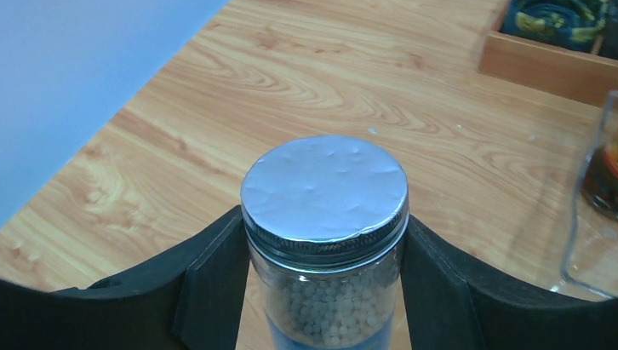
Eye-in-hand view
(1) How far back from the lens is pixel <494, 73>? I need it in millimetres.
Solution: 366
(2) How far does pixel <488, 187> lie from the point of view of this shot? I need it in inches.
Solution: 12.2
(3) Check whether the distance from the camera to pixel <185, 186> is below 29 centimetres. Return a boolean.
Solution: False
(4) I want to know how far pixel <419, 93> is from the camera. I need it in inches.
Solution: 14.8
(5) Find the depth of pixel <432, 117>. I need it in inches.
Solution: 14.1
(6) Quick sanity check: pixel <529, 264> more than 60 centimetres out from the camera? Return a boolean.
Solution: False
